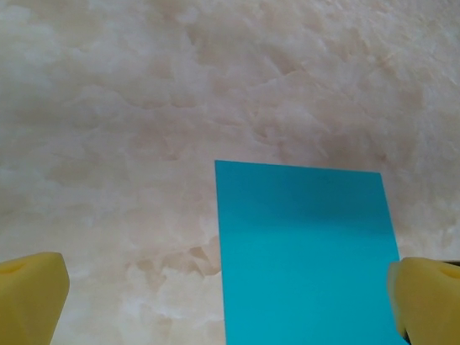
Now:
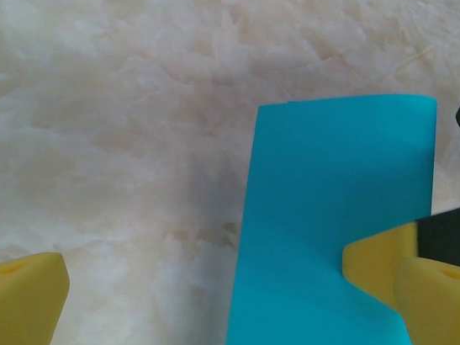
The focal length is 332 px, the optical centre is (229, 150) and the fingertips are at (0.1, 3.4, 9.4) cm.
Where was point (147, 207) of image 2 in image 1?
[108, 239]
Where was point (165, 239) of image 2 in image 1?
[127, 270]
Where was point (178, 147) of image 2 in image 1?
[138, 174]
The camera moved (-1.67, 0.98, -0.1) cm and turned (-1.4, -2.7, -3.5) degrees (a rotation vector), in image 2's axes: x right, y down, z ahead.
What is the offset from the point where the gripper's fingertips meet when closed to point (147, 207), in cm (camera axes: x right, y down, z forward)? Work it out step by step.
Match in image 1: (108, 239)
Lens distortion: small
With the camera's turn undone = (108, 239) rotated by (1.4, 2.7, 3.5) degrees = (121, 222)
Parallax in x = 121 - 147 = -26 px
Pixels from centre = 121 - 229 = -108 px
Depth = (focal length * move right - pixels from centre * move ahead) / parallax = (332 * (-1.67) - (-108) * (-0.1)) / (-26) = (-554.44 - 10.8) / (-26) = -565.24 / (-26) = 21.7 cm
Right of the camera = (x - centre x) * depth / focal length = (147 - 229) * 21.7 / 332 = -5.4 cm
Down from the camera = (y - centre y) * depth / focal length = (207 - 150) * 21.7 / 332 = 3.7 cm
Offset = (right, down, depth) - fingertips = (-5.4, 3.7, 21.7) - (0.1, 3.4, 9.4) = (-5.5, 0.3, 12.3) cm
Between the fingers? no
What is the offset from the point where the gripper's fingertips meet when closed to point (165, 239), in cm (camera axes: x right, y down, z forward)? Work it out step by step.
Match in image 1: (127, 270)
Lens distortion: small
With the camera's turn undone = (127, 270) rotated by (1.4, 2.7, 3.5) degrees = (138, 254)
Parallax in x = 138 - 165 = -27 px
Pixels from centre = 138 - 229 = -91 px
Depth = (focal length * move right - pixels from centre * move ahead) / parallax = (332 * (-1.67) - (-91) * (-0.1)) / (-27) = (-554.44 - 9.1) / (-27) = -563.54 / (-27) = 20.9 cm
Right of the camera = (x - centre x) * depth / focal length = (165 - 229) * 20.9 / 332 = -4.0 cm
Down from the camera = (y - centre y) * depth / focal length = (239 - 150) * 20.9 / 332 = 5.6 cm
Offset = (right, down, depth) - fingertips = (-4.0, 5.6, 20.9) - (0.1, 3.4, 9.4) = (-4.1, 2.2, 11.5) cm
Between the fingers? no
